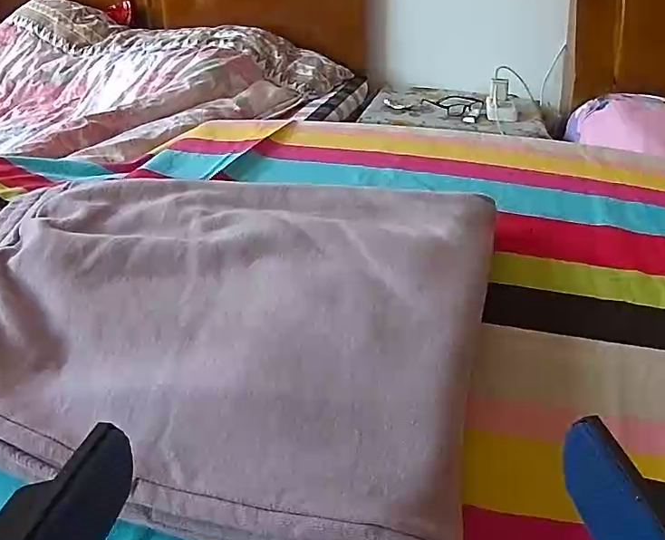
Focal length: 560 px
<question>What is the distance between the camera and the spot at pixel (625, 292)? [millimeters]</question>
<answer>approx. 340 mm</answer>
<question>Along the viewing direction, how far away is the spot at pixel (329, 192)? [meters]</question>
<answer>approx. 0.378 m</answer>
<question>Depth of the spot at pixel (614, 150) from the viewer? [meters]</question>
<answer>approx. 0.572 m</answer>
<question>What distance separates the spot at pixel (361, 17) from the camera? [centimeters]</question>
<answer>approx. 157.7 cm</answer>
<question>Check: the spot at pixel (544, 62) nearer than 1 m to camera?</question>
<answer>no</answer>
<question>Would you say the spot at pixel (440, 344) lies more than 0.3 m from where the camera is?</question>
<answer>no</answer>
